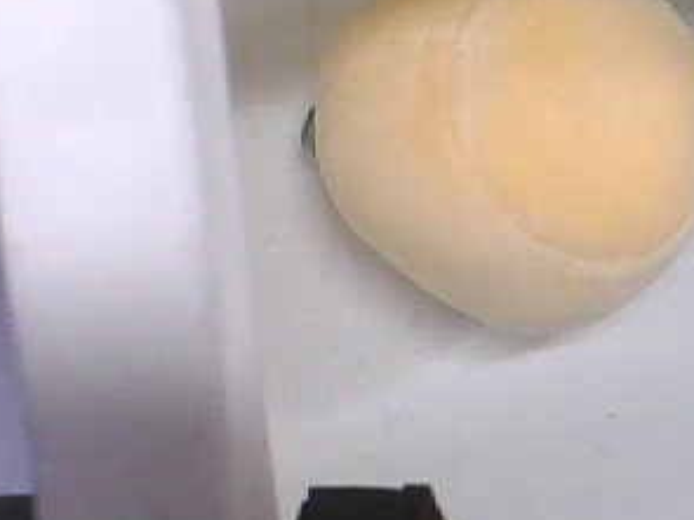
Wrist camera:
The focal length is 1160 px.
- Where along the depth axis is the spot at (262,62), counting from the camera in centimeters? Use a full sentence.
- From the lens, the spot at (262,62) is about 30.0 cm away.
- Guess how far the spot at (394,116) is from the lens. Give it in centimeters. Use a full sentence.
- Measured from the camera, the spot at (394,116) is 25.6 cm away.
- Is the spot at (276,203) nearer than 60 cm to the camera or not?
- yep
- Compare the spot at (511,107) with the spot at (95,20): which one is closer to the camera? Use a full sentence.
- Of the spot at (511,107) and the spot at (95,20), nearest the camera position is the spot at (95,20).
